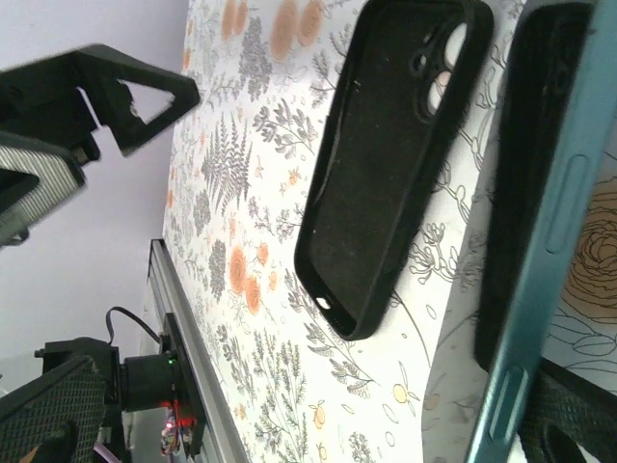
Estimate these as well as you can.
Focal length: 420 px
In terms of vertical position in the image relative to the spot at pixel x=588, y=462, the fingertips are further up.
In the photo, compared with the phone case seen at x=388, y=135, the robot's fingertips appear lower.
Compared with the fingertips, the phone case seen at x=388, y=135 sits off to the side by 3 cm to the right.
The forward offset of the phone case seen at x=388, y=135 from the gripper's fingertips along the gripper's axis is 11 cm.
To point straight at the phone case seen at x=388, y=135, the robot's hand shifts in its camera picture up.
